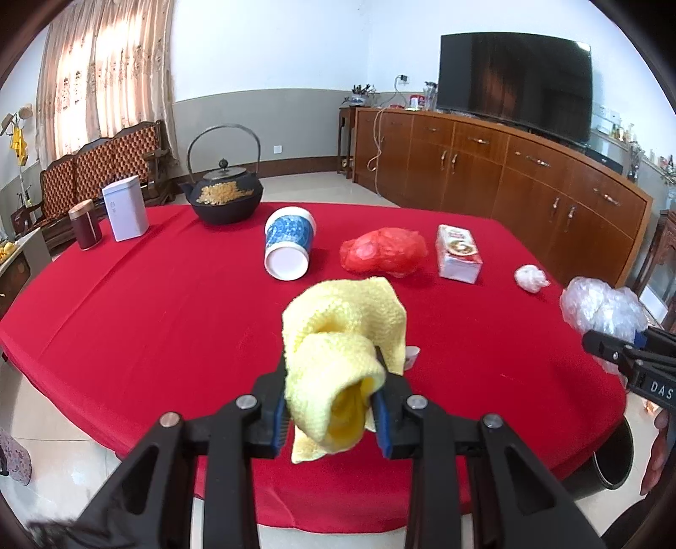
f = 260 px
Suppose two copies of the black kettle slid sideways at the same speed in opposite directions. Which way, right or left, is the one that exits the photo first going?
left
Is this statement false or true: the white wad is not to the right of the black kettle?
false
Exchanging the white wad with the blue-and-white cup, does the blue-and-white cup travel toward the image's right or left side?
right
